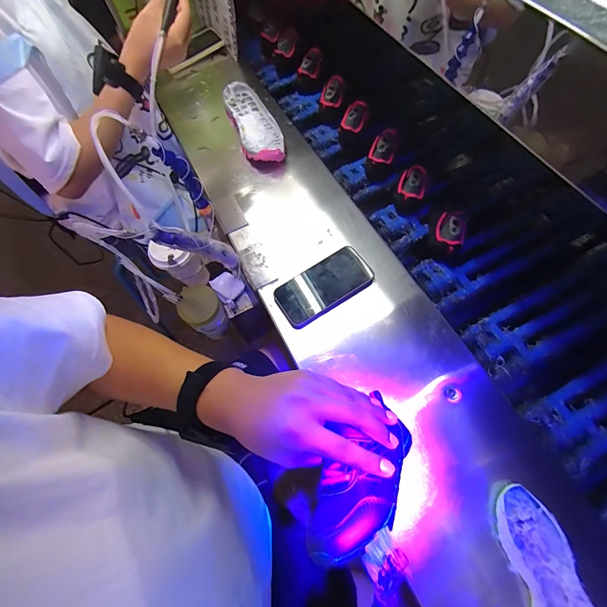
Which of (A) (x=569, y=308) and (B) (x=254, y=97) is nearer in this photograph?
(A) (x=569, y=308)

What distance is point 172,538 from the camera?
285mm

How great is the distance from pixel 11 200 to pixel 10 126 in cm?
59.5

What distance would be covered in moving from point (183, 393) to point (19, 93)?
0.496 m

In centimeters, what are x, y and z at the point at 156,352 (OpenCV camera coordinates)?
(-16.4, 5.5, 35.0)

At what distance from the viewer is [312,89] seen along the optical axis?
803 mm

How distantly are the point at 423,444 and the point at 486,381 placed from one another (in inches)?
5.53

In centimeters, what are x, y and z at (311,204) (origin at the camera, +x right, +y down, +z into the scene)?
(1.6, -19.2, 60.8)

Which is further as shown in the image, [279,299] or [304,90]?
[304,90]

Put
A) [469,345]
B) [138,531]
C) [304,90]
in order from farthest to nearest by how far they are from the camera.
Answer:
1. [304,90]
2. [469,345]
3. [138,531]

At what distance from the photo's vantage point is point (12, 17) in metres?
0.462

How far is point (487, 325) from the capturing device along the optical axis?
53.2 cm

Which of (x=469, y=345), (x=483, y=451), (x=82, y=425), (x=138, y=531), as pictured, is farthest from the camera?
(x=469, y=345)

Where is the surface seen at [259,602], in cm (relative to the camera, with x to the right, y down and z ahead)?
(-5.0, 34.0, 35.6)

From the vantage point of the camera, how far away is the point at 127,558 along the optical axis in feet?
0.796

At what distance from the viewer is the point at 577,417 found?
1.531ft

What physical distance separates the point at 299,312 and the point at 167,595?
0.350 meters

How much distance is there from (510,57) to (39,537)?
124.7 cm

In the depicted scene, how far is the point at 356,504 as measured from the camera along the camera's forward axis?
9.38 inches

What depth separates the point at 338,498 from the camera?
0.250 m

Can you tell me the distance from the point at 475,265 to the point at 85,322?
60.2 cm

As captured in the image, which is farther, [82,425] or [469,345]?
[469,345]

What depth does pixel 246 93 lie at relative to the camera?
0.724 metres
